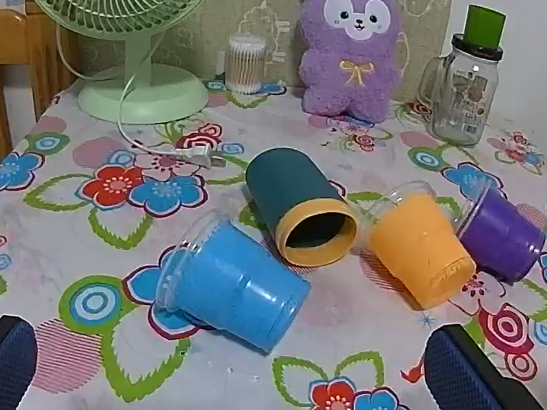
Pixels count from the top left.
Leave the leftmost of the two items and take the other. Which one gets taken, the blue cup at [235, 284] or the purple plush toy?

the purple plush toy

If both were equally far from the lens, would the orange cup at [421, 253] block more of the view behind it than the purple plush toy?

no

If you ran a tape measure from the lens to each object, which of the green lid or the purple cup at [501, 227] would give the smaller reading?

the purple cup

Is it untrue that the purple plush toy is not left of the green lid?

yes

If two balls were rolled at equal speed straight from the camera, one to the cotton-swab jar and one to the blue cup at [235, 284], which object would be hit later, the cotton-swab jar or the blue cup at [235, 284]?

the cotton-swab jar

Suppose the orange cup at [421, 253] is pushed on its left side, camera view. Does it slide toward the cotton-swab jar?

no

